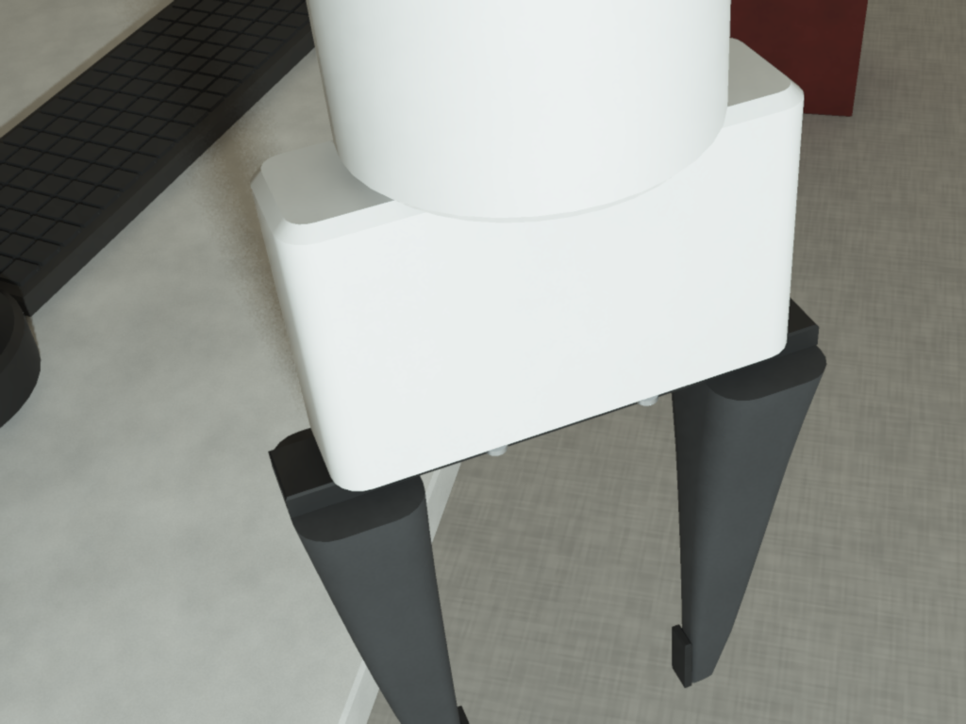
(1) How far does the camera sit from the spot at pixel [752, 510] in cm? Round it. Digits only.
Solution: 31
(2) quick check: the spot at pixel [133, 312] or the spot at pixel [208, 99] closer to cam?
Solution: spot at pixel [133, 312]
(3) Could you estimate how far the spot at pixel [185, 105] is from the camera in cm? Round it. Digits only.
Solution: 84
(4) Farther one, the spot at pixel [411, 322] or the spot at pixel [491, 458]?
Solution: spot at pixel [491, 458]
(5) I'd like the distance from the camera to the spot at pixel [12, 129]. Answer in cm. Round it. Digits only.
Solution: 84
